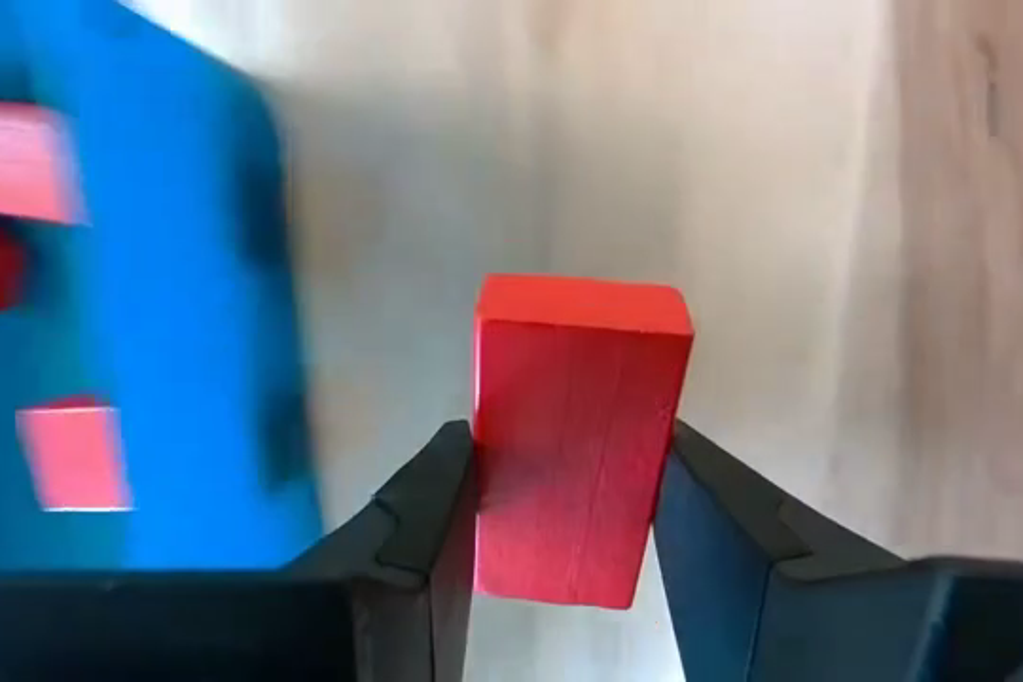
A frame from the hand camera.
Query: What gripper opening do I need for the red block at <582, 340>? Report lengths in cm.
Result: 2.9 cm
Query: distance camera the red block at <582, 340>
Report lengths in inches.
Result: 3.2 in
